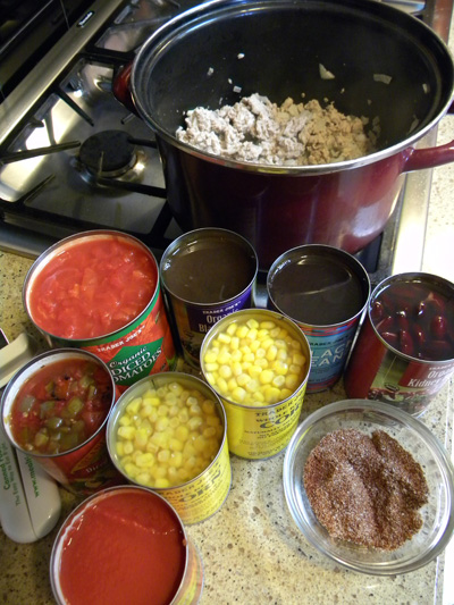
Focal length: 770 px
**Guess how far the can of black bean seen at (206,283) is from the lens.**
about 0.601 metres

**Determine whether the can of black bean seen at (206,283) is narrower than 0.2 metres.**
yes

